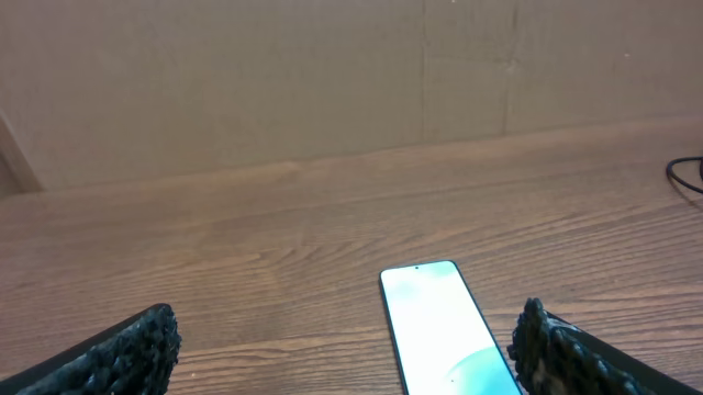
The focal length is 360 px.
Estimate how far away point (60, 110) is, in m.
0.56
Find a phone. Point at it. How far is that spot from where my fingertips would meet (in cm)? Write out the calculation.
Where the fingertips would meet: pixel (349, 324), depth ~ 9.5 cm
Phone: pixel (453, 363), depth ~ 25.5 cm
Forward = object depth - fingertip depth = 25.5 - 9.5 = 16.0 cm
Right of the fingertips ~ 7.3 cm
Down from the fingertips ~ 8.6 cm
Total distance = sqrt(forward**2 + right**2 + down**2) = sqrt(16.0**2 + 7.3**2 + 8.6**2) = 19.6 cm
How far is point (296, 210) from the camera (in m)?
0.48
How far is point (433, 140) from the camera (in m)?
0.63
